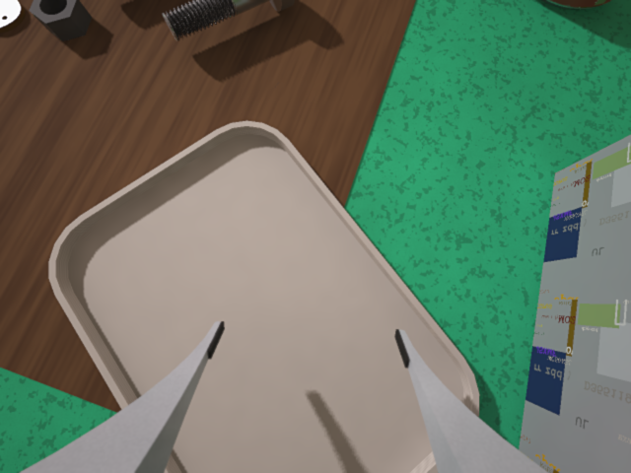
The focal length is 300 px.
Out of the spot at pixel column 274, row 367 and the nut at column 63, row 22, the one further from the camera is the nut at column 63, row 22.
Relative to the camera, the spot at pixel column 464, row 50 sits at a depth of 206 mm.
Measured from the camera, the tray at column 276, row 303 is 163 mm away.
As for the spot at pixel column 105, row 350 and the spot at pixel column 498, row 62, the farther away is the spot at pixel column 498, row 62.
